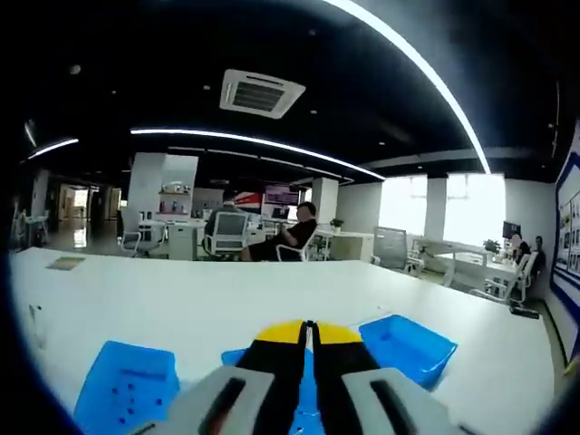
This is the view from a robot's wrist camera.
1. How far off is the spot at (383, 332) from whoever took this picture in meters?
0.32 m.
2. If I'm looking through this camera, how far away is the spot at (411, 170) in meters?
4.05 m.
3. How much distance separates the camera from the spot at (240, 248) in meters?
2.48 m.
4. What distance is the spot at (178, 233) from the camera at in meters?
2.48 m.
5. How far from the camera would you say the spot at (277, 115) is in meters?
2.22 m.
